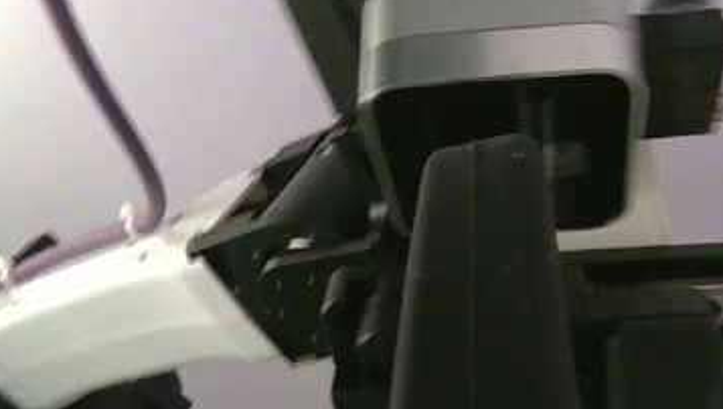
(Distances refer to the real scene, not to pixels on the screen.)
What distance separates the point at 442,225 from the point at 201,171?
0.698 m

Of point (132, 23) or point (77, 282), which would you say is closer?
point (77, 282)

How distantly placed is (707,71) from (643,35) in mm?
12

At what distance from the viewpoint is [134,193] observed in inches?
31.04

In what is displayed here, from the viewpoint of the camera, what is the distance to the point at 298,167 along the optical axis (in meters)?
0.321

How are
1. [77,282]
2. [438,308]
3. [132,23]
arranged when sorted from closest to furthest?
[438,308] < [77,282] < [132,23]

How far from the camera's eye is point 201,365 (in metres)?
0.837

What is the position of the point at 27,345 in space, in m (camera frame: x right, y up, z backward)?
(-0.145, -0.064, -0.405)

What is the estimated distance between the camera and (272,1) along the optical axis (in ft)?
2.354

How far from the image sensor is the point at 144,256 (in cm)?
34.5

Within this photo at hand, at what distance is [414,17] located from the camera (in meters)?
0.140

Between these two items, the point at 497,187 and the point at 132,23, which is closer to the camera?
the point at 497,187

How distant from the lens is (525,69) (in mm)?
130

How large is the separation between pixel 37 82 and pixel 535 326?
750mm

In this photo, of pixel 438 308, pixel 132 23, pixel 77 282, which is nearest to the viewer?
pixel 438 308

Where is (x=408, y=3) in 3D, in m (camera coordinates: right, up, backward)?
(0.008, 0.031, -0.142)

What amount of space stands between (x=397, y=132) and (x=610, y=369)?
0.057 meters

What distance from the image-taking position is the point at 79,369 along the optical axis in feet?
1.321

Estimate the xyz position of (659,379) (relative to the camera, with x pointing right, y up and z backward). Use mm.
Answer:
(53, -31, -146)

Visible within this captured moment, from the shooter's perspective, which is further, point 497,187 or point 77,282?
point 77,282

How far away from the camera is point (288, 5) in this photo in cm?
24.8

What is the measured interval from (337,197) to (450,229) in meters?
0.196

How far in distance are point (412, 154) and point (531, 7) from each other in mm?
30
